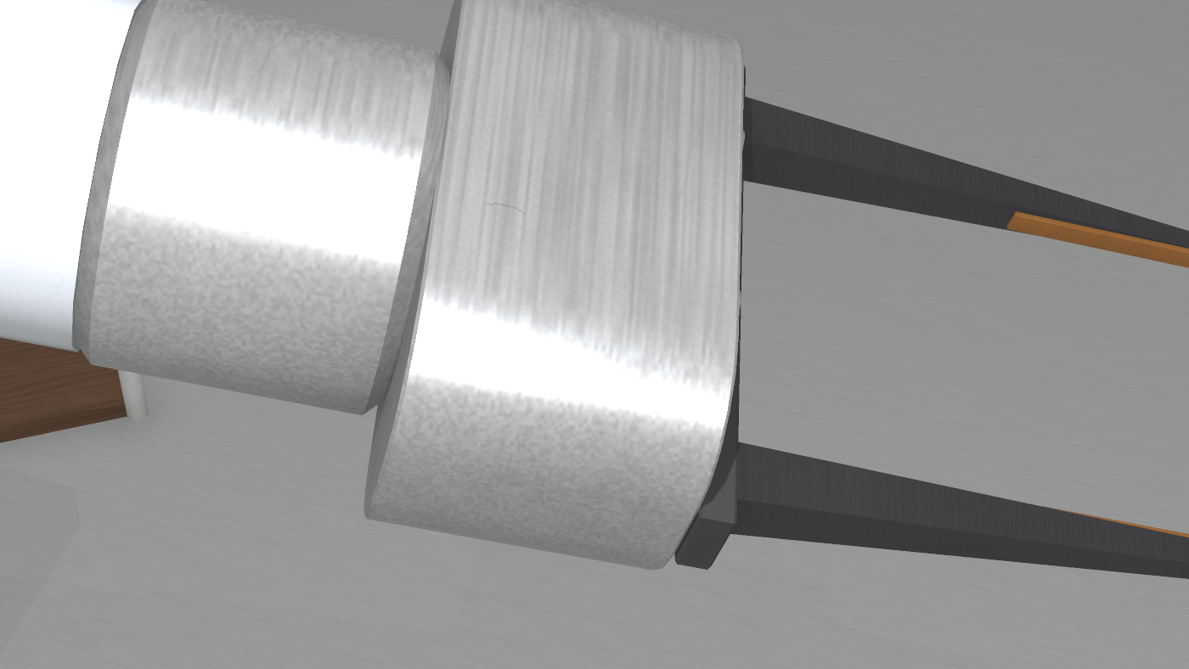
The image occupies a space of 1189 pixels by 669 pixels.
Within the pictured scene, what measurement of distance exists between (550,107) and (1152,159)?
1751 mm

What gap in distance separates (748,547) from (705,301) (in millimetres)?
1335

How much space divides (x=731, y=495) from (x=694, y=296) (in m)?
0.03

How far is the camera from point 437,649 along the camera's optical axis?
154.0 cm

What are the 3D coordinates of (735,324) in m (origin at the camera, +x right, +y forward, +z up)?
(0.021, 0.299, 0.001)

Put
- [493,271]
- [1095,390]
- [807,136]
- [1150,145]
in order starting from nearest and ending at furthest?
1. [493,271]
2. [807,136]
3. [1095,390]
4. [1150,145]

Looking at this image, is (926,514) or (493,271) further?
(926,514)

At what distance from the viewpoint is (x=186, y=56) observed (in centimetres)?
29.8

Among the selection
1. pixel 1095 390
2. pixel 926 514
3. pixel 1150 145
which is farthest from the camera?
pixel 1150 145

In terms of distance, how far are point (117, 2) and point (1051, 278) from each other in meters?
1.62

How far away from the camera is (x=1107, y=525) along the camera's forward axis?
32.4 cm

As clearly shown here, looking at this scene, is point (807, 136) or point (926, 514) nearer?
point (926, 514)

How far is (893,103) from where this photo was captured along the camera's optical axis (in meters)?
2.02

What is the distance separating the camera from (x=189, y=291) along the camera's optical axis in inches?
11.70

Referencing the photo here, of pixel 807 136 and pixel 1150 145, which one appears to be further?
pixel 1150 145

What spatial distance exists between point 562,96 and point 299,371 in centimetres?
6.0

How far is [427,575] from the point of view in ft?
5.21

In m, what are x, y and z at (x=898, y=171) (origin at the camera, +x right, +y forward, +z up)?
(0.055, 0.358, 0.029)

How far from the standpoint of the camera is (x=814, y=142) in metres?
0.36

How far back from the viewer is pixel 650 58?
328mm

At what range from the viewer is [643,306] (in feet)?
0.97

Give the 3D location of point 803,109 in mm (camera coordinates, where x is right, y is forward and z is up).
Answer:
(211, 2004, 227)

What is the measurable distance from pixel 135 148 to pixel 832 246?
160.3cm
